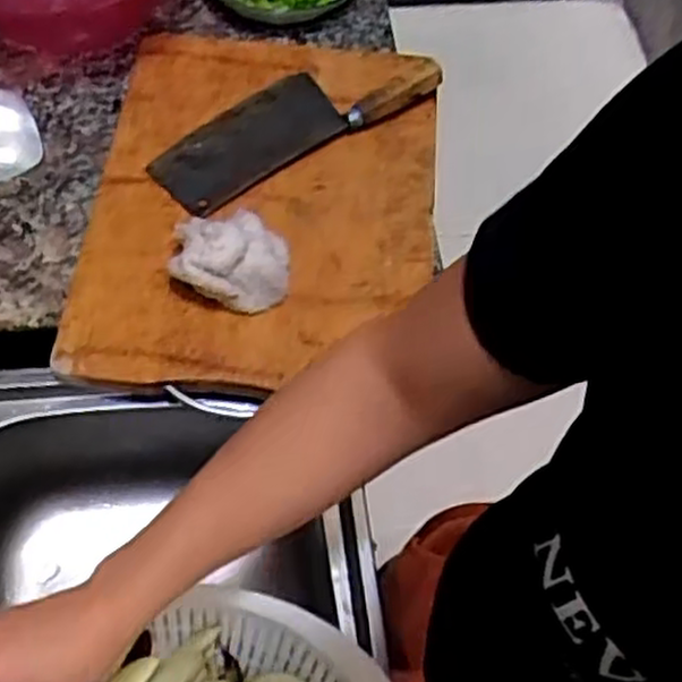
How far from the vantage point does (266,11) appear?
846mm

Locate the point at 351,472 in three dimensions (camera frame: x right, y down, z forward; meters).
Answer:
(0.005, 0.069, 0.446)

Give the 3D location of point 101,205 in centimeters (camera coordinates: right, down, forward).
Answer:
(-20.7, -11.7, 70.5)

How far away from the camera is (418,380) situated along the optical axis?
0.405 meters

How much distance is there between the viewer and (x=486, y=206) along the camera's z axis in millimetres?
2400

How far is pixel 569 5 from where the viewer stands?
2.093m

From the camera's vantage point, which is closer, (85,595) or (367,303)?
(85,595)

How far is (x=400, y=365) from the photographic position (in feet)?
1.324

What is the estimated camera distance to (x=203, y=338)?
0.655 meters

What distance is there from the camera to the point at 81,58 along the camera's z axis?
31.67 inches

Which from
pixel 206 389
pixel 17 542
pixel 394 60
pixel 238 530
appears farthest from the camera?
pixel 394 60

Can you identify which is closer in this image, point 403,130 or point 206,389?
point 206,389

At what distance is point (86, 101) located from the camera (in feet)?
2.588

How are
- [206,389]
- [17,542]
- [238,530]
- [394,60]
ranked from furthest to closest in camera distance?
[394,60], [17,542], [206,389], [238,530]

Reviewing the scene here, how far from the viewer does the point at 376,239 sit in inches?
28.41

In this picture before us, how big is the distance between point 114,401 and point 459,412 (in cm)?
33.6

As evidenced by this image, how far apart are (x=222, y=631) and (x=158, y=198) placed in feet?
1.202

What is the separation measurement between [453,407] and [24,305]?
41.2 cm

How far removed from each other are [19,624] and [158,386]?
0.245 m

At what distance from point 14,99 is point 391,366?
53.1cm

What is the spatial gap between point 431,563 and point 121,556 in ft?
0.682

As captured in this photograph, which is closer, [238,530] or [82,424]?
[238,530]

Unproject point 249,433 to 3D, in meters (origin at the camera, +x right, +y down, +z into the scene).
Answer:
(-0.048, 0.048, 0.435)
